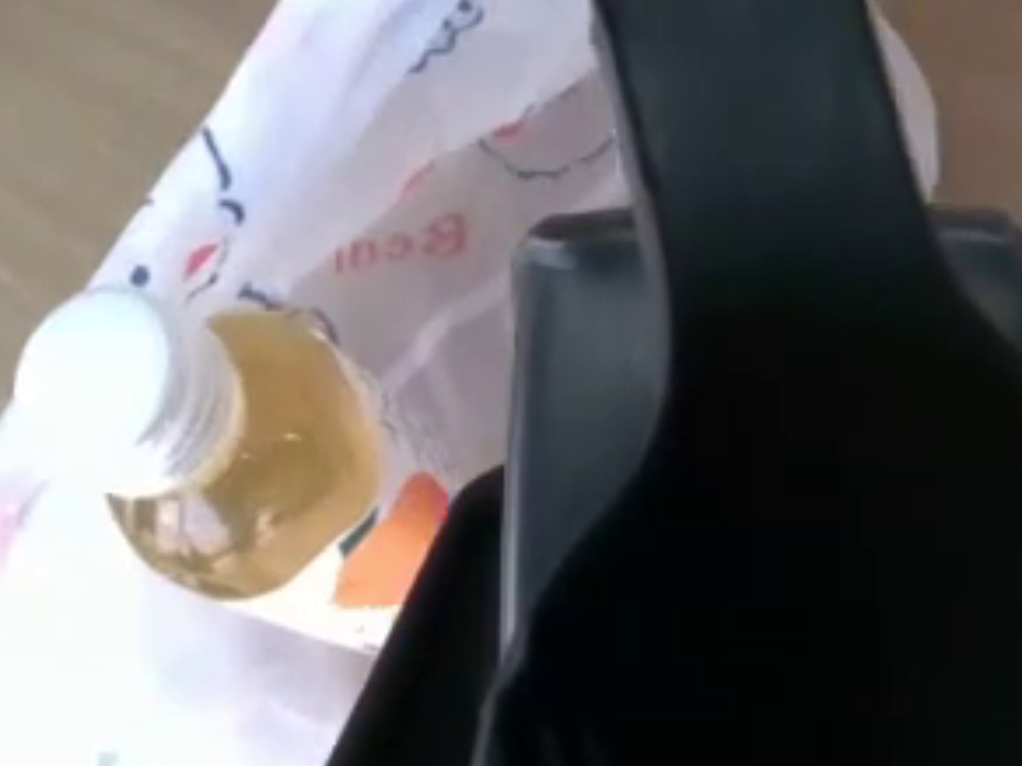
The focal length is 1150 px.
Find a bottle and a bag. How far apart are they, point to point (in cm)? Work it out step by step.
Bottle: at (208, 417), depth ~ 22.0 cm
Bag: at (113, 708), depth ~ 30.7 cm
Gap in the image plane ~ 8.8 cm
Depth gap = 30.7 - 22.0 = 8.7 cm
Total distance = sqrt(gap in the image plane**2 + depth gap**2) = sqrt(8.8**2 + 8.7**2) = 12.4 cm
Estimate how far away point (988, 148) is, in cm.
37.5
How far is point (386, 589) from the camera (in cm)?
27.1
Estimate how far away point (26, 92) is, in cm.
52.8
